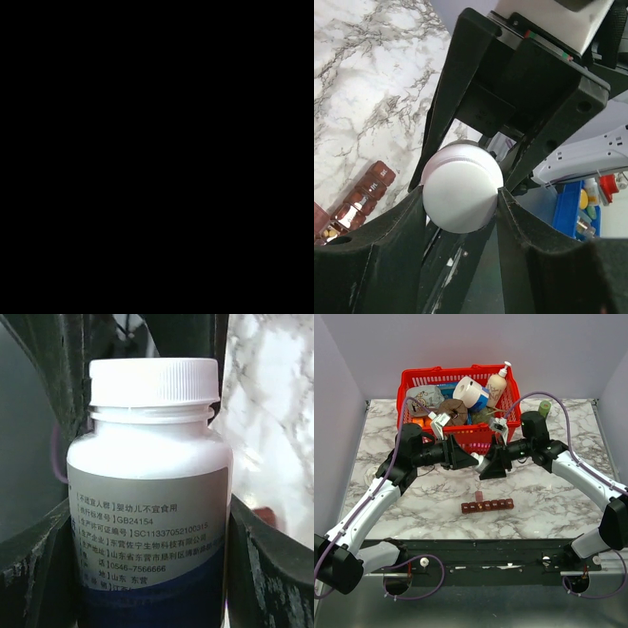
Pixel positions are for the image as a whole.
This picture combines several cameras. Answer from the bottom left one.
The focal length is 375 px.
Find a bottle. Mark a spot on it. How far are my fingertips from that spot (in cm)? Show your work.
Where the fingertips would meet: at (154, 500), depth ≈ 14.9 cm
Bottle: at (148, 544), depth ≈ 9.5 cm
Ahead = object depth − fingertip depth = 9.5 − 14.9 = -5.4 cm
Right of the fingertips ≈ 0.1 cm
Down from the fingertips ≈ 0.4 cm
Total distance = √(ahead² + right² + down²) = √((-5.4)² + 0.1² + 0.4²) = 5.4 cm
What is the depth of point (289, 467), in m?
0.39
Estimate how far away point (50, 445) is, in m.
0.58
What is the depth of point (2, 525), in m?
0.55
